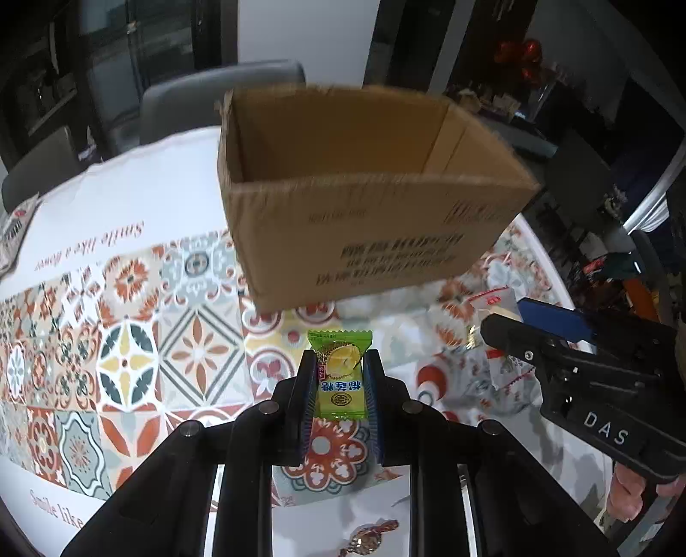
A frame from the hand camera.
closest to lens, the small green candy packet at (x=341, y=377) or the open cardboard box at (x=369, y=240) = The small green candy packet
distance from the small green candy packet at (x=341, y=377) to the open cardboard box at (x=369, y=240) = 3.6 in
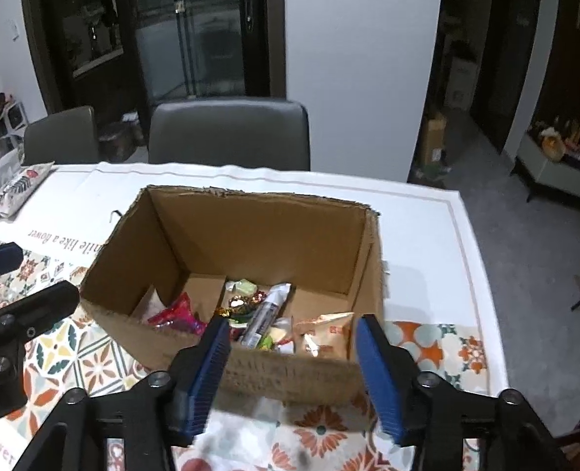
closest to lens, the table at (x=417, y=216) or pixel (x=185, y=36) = The table at (x=417, y=216)
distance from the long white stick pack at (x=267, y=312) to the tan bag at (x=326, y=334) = 2.9 in
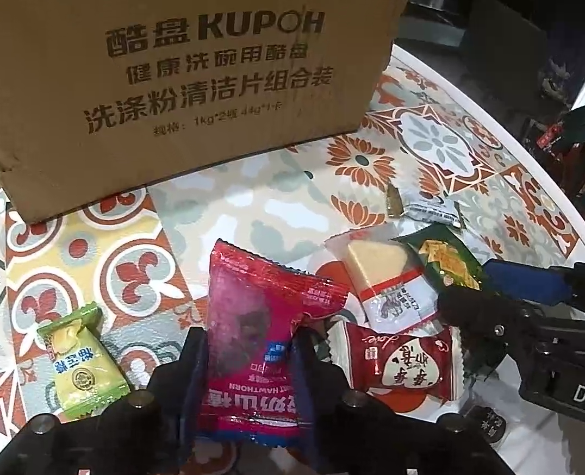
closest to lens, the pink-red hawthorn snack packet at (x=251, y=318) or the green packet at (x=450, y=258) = The pink-red hawthorn snack packet
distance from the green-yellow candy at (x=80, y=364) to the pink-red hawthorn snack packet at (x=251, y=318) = 2.8 in
